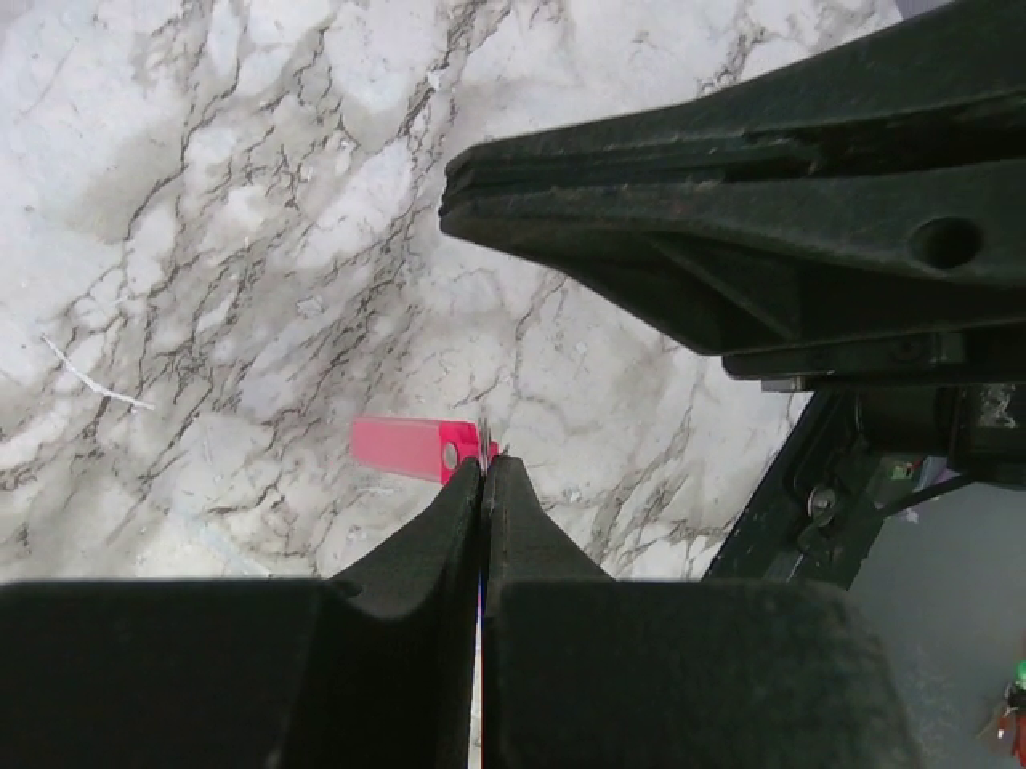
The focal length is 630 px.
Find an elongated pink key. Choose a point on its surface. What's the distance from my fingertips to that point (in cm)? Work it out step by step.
Where the fingertips would meet: at (488, 471), depth ≈ 14.9 cm
Elongated pink key: at (425, 449), depth ≈ 18.8 cm
Forward = object depth - fingertip depth = 18.8 - 14.9 = 3.9 cm
Right of the fingertips ≈ -2.1 cm
Down from the fingertips ≈ -0.2 cm
Total distance = √(forward² + right² + down²) = √(3.9² + (-2.1)² + (-0.2)²) = 4.4 cm
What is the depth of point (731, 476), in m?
0.398
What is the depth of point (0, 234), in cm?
21.3
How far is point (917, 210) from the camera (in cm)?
9.5
